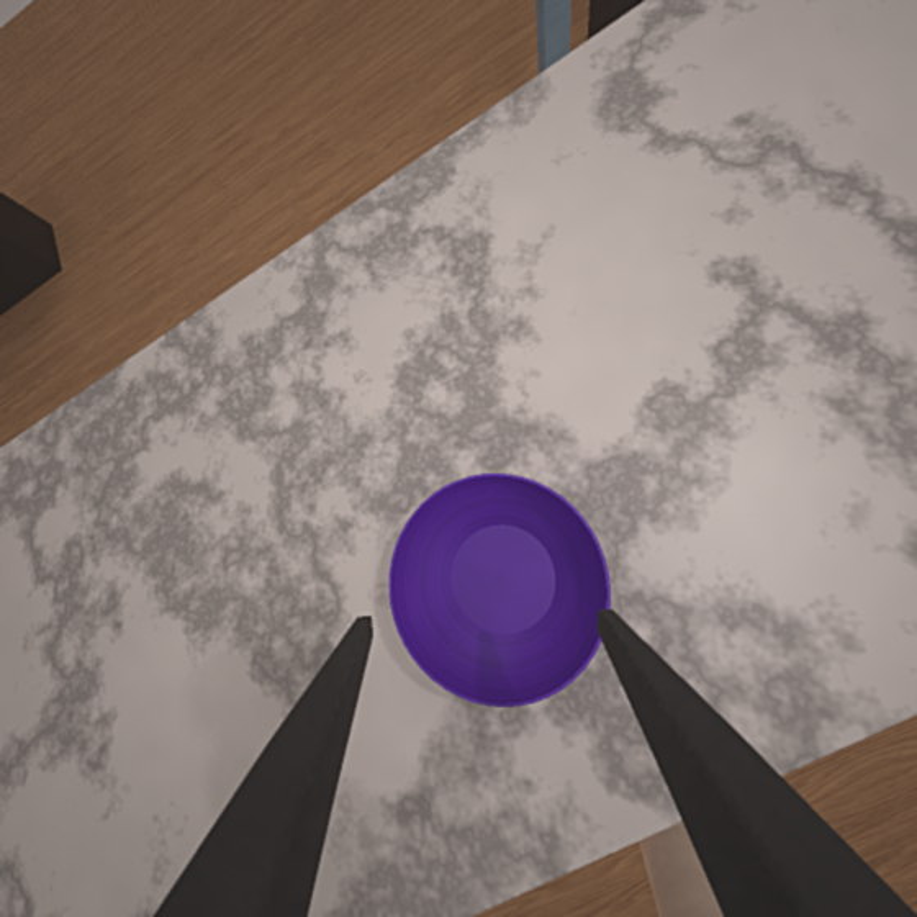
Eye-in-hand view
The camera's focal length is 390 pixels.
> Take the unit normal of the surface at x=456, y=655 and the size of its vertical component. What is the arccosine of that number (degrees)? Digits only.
54
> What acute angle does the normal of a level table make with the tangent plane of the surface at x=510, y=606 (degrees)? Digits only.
90
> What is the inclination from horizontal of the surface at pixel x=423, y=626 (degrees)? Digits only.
58
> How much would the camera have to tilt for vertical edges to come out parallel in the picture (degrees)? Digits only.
71
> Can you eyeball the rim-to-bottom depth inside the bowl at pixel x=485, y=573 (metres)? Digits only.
0.041
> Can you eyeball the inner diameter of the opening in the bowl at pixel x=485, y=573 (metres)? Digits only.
0.126
